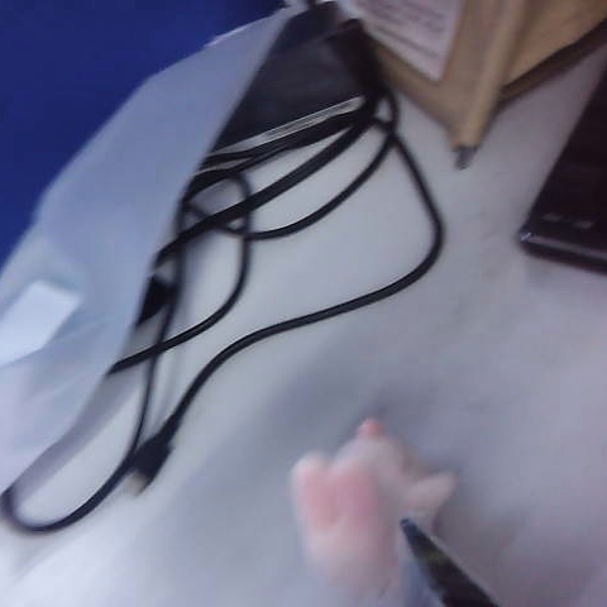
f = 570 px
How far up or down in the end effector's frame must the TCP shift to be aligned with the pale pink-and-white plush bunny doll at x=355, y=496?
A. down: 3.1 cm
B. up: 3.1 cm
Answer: A
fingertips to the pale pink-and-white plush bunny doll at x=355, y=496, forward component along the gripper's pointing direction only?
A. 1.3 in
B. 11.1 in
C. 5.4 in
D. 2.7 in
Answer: A
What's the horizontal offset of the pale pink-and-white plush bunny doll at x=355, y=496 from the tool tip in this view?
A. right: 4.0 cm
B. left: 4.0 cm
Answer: A
